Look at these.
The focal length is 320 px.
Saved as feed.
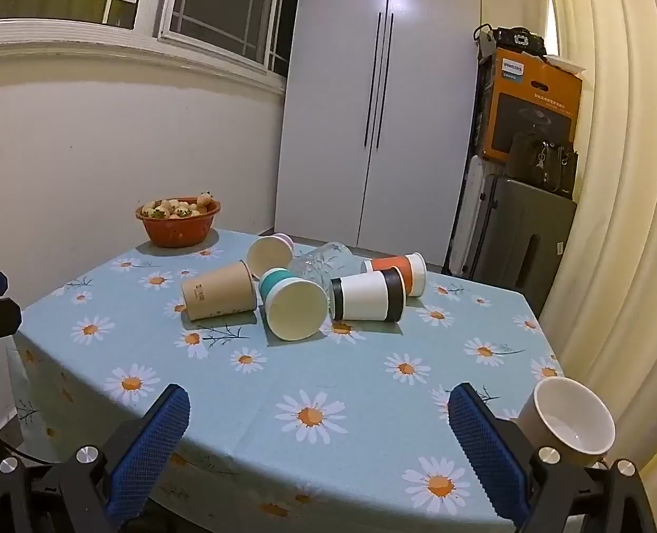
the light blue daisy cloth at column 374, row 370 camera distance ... 342 mm
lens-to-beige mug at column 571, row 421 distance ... 234 mm
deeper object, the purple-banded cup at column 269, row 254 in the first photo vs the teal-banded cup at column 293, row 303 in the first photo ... the purple-banded cup
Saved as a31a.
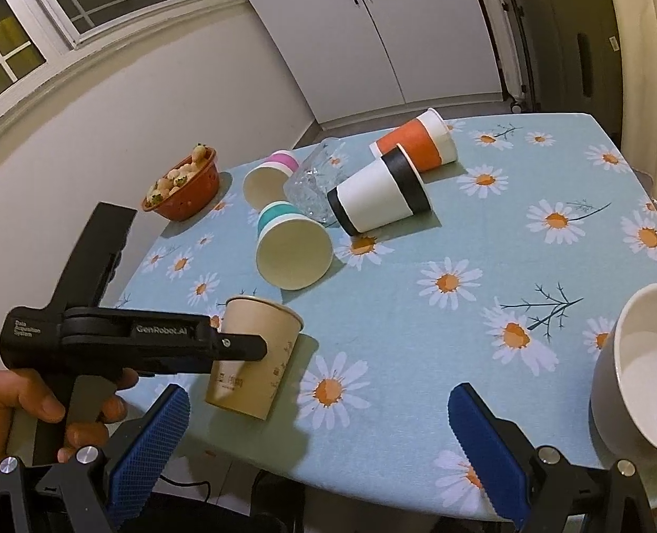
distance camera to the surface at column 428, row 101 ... 1429 mm
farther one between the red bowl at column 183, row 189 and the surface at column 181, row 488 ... the surface at column 181, row 488
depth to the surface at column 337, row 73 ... 1436 mm
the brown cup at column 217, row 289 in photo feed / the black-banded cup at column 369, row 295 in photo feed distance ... 189 mm
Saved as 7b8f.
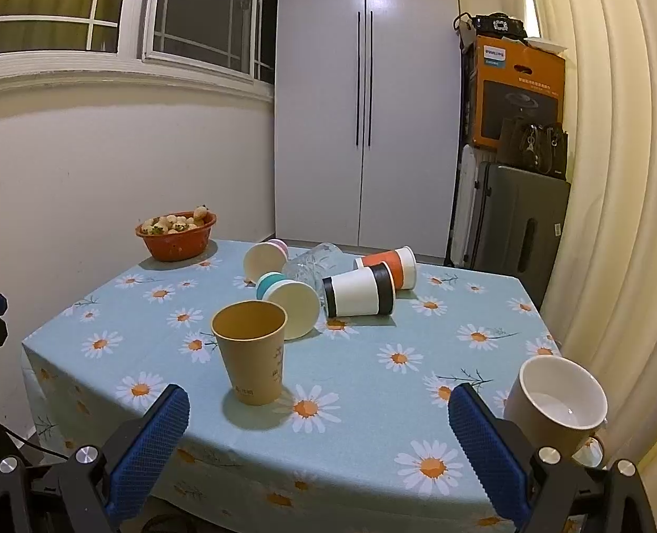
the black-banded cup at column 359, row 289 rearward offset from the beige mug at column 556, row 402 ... 173 mm
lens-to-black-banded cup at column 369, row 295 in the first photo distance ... 408 mm
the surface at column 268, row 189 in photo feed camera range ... 1806 mm
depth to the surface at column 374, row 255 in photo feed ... 1836 mm
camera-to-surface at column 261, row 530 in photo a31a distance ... 398 mm
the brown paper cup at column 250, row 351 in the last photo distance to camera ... 257 mm
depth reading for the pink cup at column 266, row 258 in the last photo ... 520 mm
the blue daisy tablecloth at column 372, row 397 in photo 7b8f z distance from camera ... 308 mm
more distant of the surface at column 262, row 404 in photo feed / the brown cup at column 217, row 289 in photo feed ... the brown cup at column 217, row 289 in photo feed
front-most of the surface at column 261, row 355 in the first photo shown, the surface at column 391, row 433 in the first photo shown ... the surface at column 391, row 433 in the first photo shown
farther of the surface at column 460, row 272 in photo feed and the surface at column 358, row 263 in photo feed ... the surface at column 460, row 272 in photo feed
